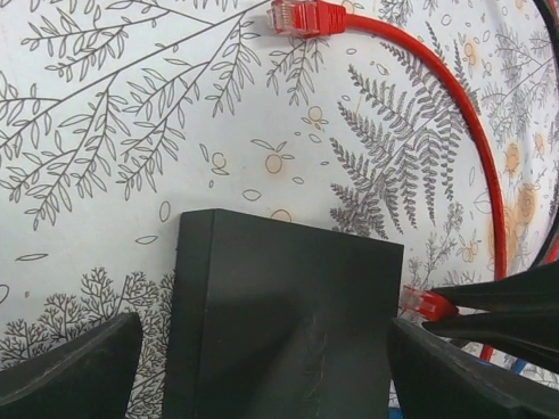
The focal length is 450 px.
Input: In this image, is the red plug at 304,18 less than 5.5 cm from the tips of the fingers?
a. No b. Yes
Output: a
